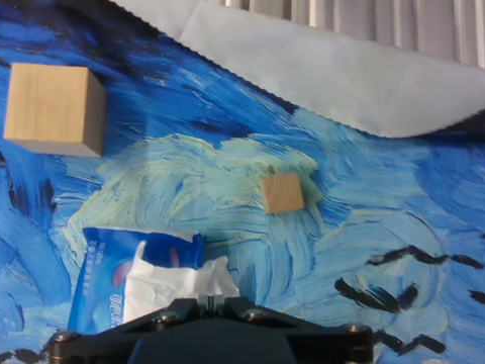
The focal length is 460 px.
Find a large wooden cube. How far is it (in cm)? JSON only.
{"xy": [56, 116], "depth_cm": 34.2}
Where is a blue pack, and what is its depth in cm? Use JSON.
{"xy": [172, 248], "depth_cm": 34.8}
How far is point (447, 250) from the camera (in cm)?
39.1
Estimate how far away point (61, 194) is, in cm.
38.8
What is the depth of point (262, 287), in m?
0.381
